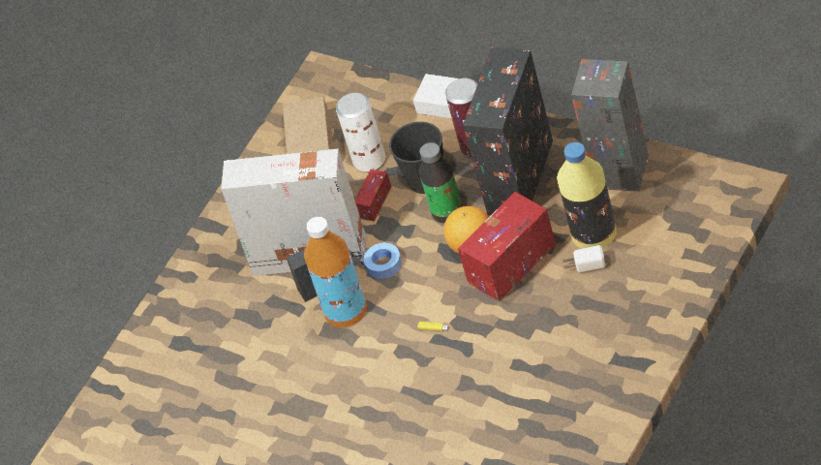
What's the depth to point (436, 381)?
A) 16.0 feet
B) 10.7 feet
A)

point (558, 102) or the box located at (507, 128) nearer to camera
A) the box located at (507, 128)
B) point (558, 102)
A)

The bottle located at (439, 183) is how far from the camera?
A) 5.7 feet
B) 16.4 feet
C) 8.1 feet
D) 11.5 feet
B)

Find the real distance, not the image one, between the box located at (507, 128) and the bottle located at (439, 183).
A) 0.5 feet
B) 0.9 feet
C) 0.3 feet
D) 0.2 feet
A)

